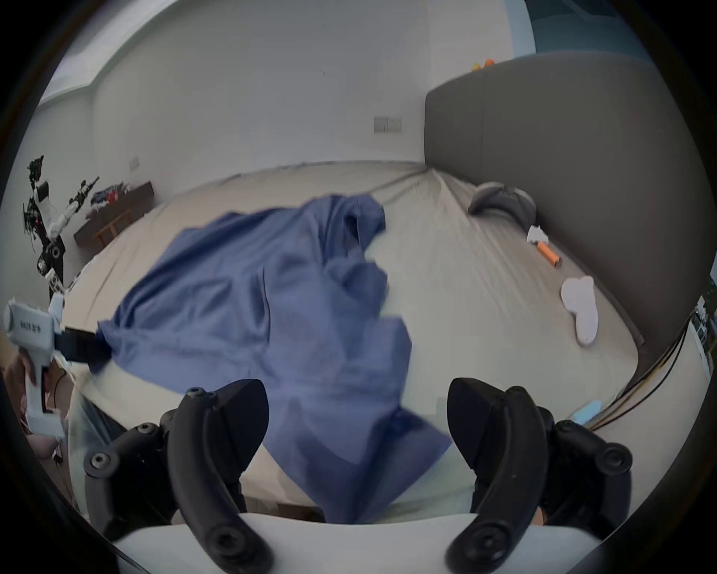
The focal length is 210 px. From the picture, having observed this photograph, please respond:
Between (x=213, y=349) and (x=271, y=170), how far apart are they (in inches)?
51.94

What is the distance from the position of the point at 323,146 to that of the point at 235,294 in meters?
1.311

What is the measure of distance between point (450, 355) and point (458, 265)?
15.5 centimetres

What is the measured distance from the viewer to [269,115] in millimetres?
994

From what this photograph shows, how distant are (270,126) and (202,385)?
151.1 centimetres

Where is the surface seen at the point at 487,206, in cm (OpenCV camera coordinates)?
(32.1, -20.1, 43.9)

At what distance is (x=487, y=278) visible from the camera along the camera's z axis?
0.266 m

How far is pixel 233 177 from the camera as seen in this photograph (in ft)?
3.880

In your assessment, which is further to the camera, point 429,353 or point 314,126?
point 314,126

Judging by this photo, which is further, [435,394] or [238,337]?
[238,337]

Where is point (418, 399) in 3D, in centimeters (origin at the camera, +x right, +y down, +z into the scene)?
(5.0, 9.4, 15.7)

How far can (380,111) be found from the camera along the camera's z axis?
3.365ft

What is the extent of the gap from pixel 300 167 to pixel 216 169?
0.717m

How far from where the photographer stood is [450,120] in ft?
2.328

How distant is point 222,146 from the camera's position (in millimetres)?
1075

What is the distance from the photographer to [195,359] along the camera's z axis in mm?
180

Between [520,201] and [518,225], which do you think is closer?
[520,201]

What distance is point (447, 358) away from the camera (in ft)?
0.602

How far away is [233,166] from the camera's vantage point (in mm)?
1187

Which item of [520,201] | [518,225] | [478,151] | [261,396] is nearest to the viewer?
[261,396]

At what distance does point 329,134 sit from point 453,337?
55.45 inches

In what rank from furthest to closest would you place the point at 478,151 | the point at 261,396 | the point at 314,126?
the point at 314,126 > the point at 478,151 > the point at 261,396

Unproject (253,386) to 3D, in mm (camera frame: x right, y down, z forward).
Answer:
(-51, 49, 88)
